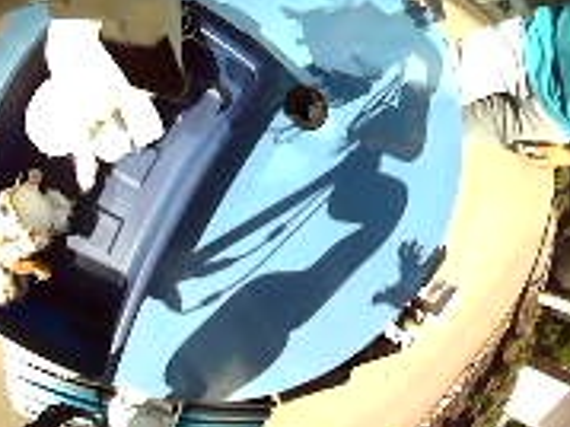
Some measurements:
Question: Give the 3D distance separating the surface at (x=230, y=240) and the surface at (x=421, y=259).
Answer: 50.2 centimetres

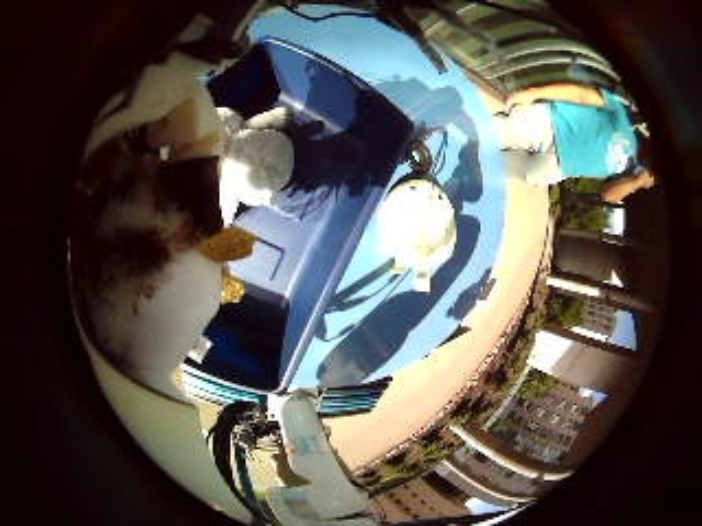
Question: Give the 3D distance separating the surface at (x=461, y=347) and the surface at (x=301, y=115).
Answer: 333.5 centimetres

